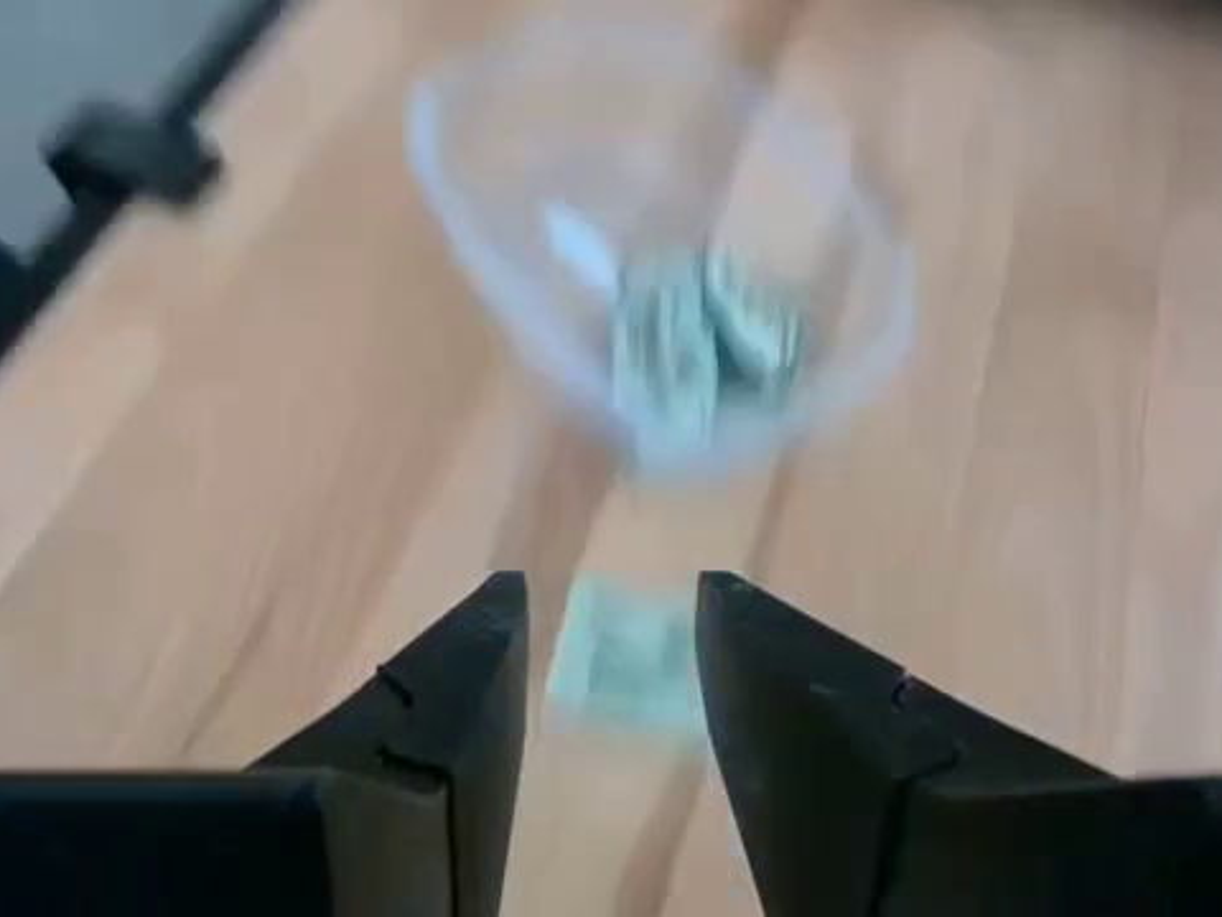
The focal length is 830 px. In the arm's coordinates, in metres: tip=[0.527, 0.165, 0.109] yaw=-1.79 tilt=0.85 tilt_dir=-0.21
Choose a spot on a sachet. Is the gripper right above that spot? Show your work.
Sachet: pixel (619, 668)
Where the gripper would land: (574, 743)
Error right in the picture ≈ 0.011 m
Error up in the picture ≈ 0.018 m
Picture right, in the arm's axes = (cos(yaw), sin(yaw)) = (cos(-1.79), sin(-1.79)) = (-0.217, -0.976)
Picture up, in the arm's axes = (-sin(yaw), cos(yaw)) = (0.976, -0.217)
Move = error right · picture right + error up · picture up = 0.011 · (-0.217, -0.976) + 0.018 · (0.976, -0.217) = (0.015, -0.015) m
Target = tip + move = (0.527, 0.165) + (0.015, -0.015) = (0.542, 0.150) m
Distance to move = √(0.015² + (-0.015)²) = 0.021 m
Lined up (within 0.02 m)? 0.021 ≥ 0.02, so no
